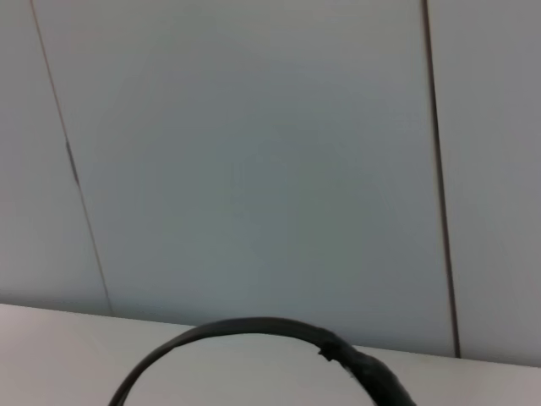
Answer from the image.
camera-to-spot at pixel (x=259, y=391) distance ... 40 cm
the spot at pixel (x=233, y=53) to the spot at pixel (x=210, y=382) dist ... 28 cm
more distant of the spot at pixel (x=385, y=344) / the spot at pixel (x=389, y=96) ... The spot at pixel (x=385, y=344)
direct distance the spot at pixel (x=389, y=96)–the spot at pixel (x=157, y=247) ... 30 cm
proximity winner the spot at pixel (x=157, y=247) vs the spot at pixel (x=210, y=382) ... The spot at pixel (x=210, y=382)
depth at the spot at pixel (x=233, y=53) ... 44 cm
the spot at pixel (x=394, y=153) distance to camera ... 40 cm
